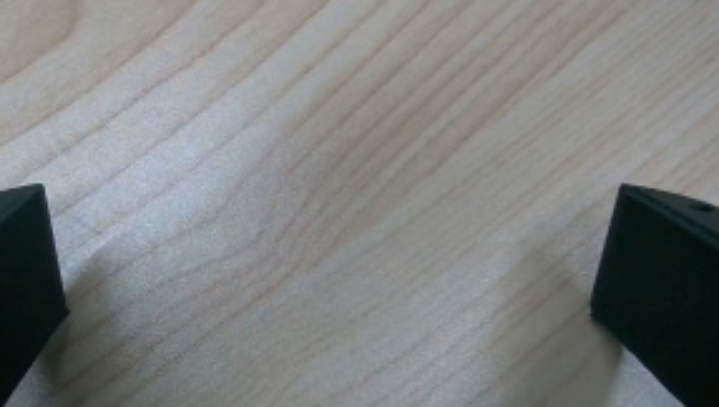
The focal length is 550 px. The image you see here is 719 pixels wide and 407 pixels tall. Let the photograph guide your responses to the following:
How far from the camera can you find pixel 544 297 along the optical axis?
10.1 centimetres

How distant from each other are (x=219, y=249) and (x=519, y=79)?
0.071 m

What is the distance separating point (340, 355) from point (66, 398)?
46 millimetres

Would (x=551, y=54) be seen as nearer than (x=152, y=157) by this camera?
No

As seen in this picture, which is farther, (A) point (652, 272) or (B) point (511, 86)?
(B) point (511, 86)

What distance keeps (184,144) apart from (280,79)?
24 mm

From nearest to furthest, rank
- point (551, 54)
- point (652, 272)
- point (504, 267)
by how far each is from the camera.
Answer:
1. point (652, 272)
2. point (504, 267)
3. point (551, 54)

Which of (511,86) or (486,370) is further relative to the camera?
(511,86)

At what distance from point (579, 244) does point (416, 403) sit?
0.141ft

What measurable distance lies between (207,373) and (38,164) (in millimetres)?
52

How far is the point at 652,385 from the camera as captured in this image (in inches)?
3.81

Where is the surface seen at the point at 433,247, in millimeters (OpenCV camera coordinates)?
(13, 8, 102)

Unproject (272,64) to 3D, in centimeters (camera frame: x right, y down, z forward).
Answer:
(-1.8, -2.9, 11.4)

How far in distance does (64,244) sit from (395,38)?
0.261ft

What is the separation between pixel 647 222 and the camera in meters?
0.081

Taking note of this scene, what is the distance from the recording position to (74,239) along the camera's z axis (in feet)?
0.308

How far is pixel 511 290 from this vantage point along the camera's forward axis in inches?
3.96

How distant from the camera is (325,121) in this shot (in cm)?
11.0

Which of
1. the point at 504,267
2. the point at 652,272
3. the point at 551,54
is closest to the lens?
the point at 652,272

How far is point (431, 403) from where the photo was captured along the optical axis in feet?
0.298

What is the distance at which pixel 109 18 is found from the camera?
114 mm

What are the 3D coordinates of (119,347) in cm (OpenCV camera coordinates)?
(-4.1, 2.5, 8.7)

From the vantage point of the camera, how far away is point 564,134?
11.6cm
